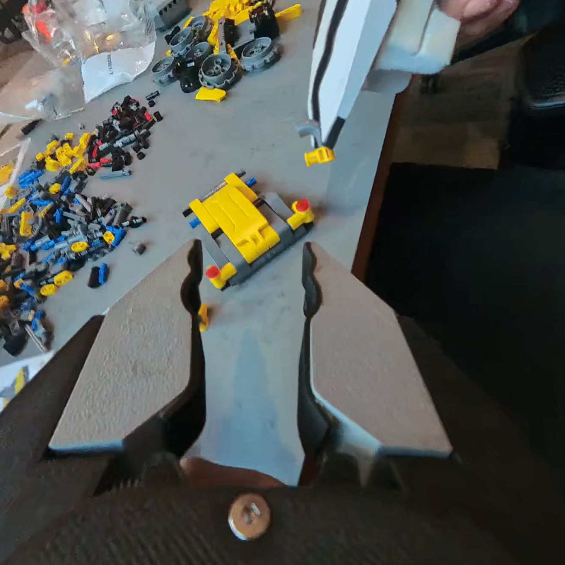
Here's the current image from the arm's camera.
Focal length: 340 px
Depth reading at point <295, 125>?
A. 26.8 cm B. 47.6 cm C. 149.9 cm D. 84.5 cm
A

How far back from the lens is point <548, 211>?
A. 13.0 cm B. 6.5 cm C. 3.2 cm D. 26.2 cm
D

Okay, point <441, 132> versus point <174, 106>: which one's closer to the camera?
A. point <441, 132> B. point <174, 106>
B

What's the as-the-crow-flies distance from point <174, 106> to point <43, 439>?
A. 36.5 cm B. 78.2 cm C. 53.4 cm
A

